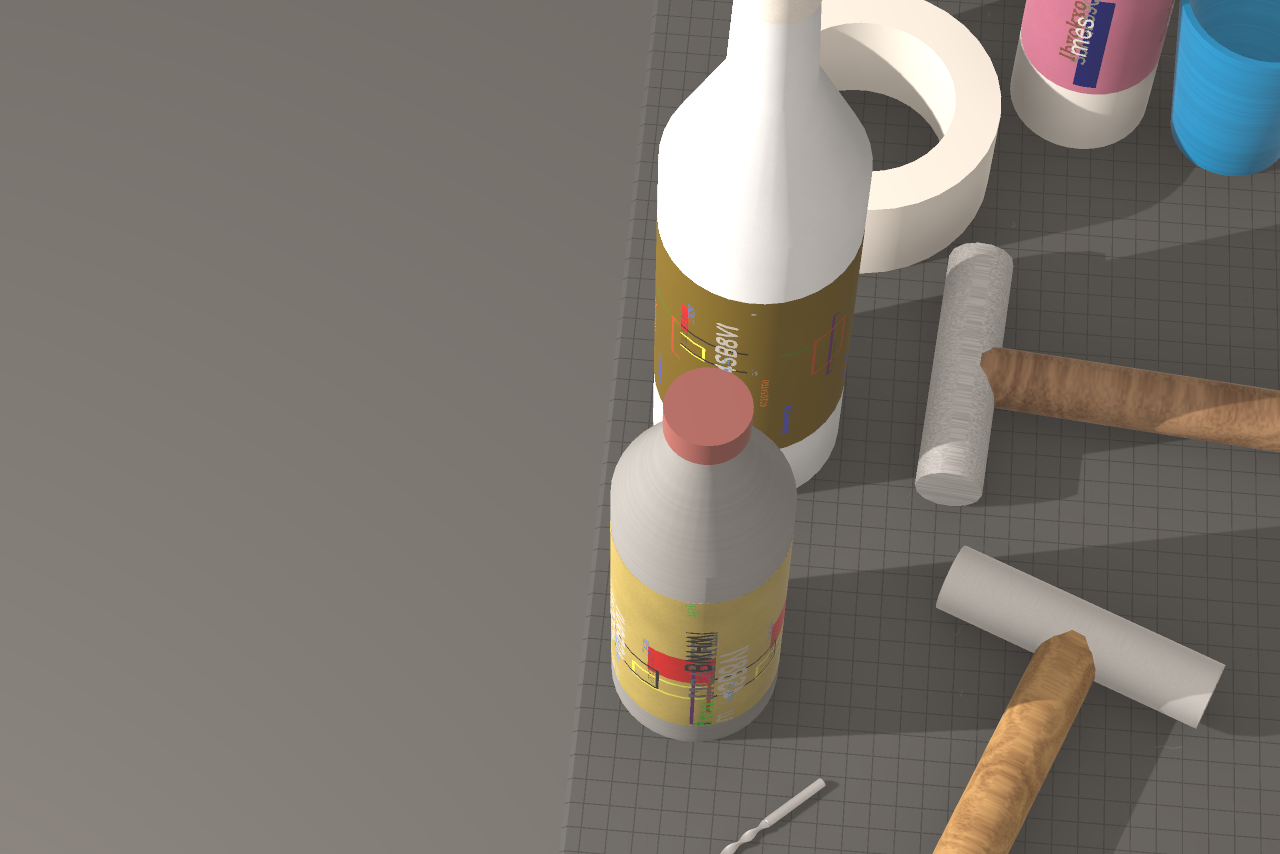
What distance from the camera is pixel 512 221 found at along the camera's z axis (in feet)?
7.14

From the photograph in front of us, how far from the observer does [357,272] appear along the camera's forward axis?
2.15 meters

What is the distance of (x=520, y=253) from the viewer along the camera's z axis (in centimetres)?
216.2

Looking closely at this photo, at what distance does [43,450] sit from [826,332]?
3.647 feet

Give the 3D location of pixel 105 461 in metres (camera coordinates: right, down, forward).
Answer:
(-0.379, 0.024, 2.074)

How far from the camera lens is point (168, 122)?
7.278ft

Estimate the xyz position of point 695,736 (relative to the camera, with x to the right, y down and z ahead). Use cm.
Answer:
(2.1, 11.9, 112.3)

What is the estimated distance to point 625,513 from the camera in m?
1.01

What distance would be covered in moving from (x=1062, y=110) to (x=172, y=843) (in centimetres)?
93.9

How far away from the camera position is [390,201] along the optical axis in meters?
2.18

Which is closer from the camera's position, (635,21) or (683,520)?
(683,520)

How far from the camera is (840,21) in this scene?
1.24 m

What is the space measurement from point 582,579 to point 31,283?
1.551ft

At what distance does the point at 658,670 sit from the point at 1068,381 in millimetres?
222

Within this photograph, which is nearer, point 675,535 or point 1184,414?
point 675,535

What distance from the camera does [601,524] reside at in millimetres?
1173

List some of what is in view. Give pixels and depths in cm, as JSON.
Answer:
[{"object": "bottle", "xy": [700, 562], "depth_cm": 100.0}]

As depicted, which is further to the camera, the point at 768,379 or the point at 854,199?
the point at 768,379
